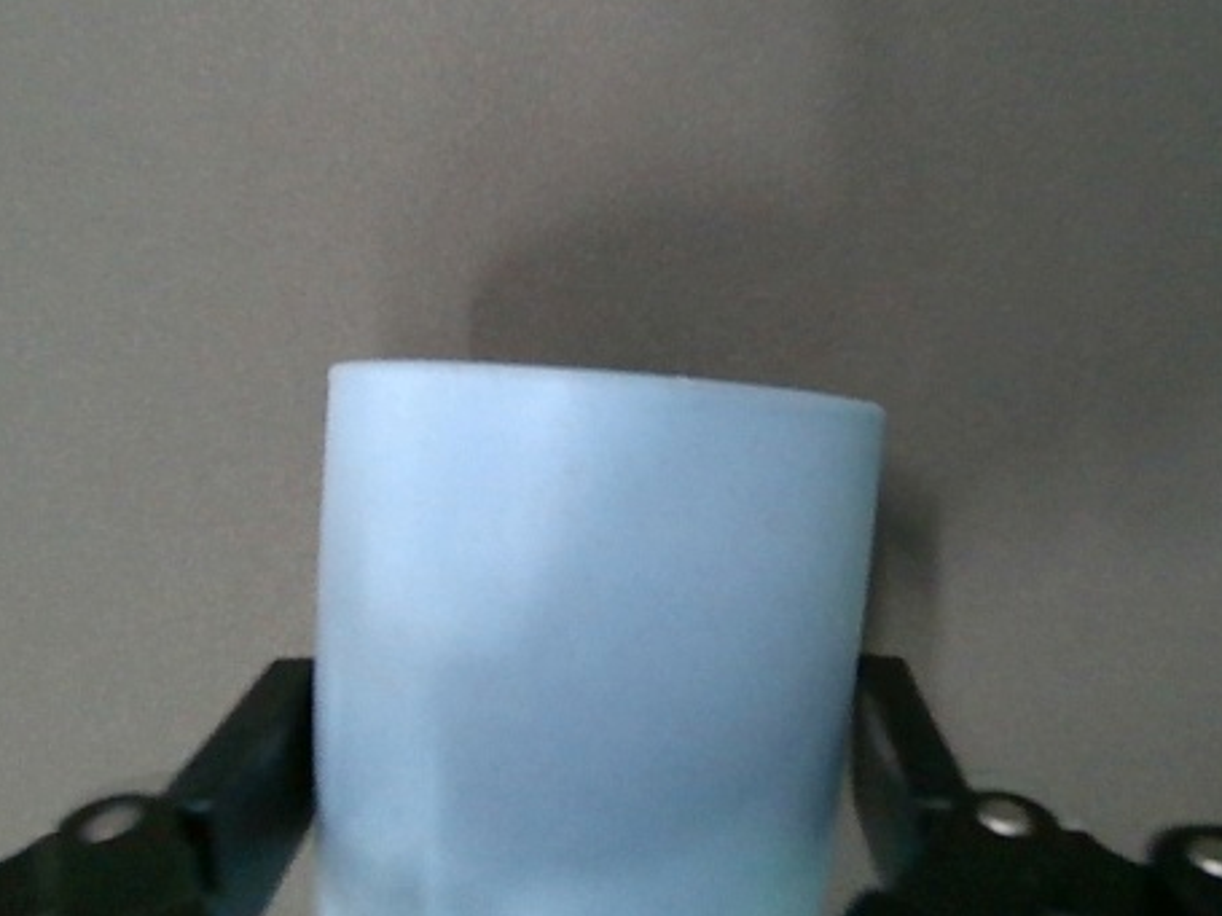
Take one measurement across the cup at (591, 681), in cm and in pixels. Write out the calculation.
True size ≈ 6.6 cm
Opposite edges: (317, 667), (851, 695)
Size in the image = √((851 - 317)² + (695 - 667)²) = 535 px
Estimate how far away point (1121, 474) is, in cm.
18.1
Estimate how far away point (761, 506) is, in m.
0.113
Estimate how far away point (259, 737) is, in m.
0.130
